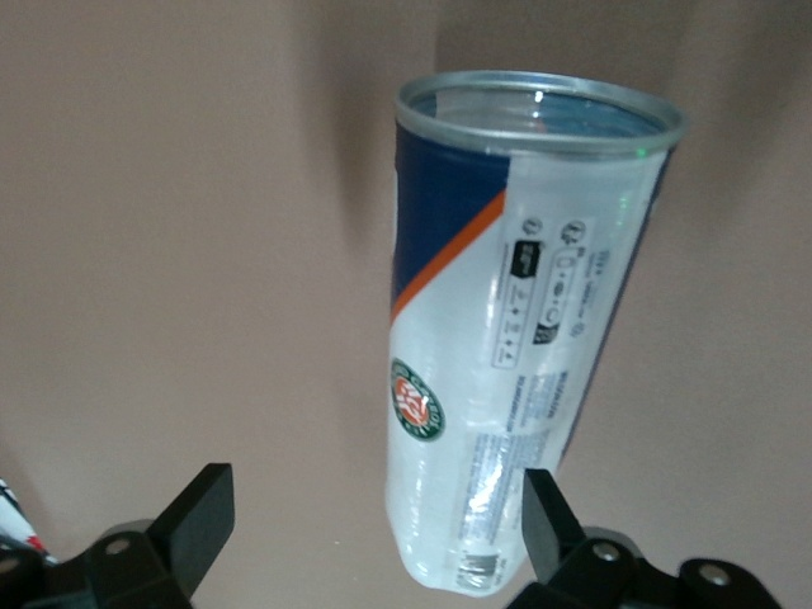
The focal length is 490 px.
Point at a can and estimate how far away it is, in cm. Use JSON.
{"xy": [530, 171], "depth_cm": 10.5}
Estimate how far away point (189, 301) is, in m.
0.254
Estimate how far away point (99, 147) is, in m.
0.214
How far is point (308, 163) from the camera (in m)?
0.196
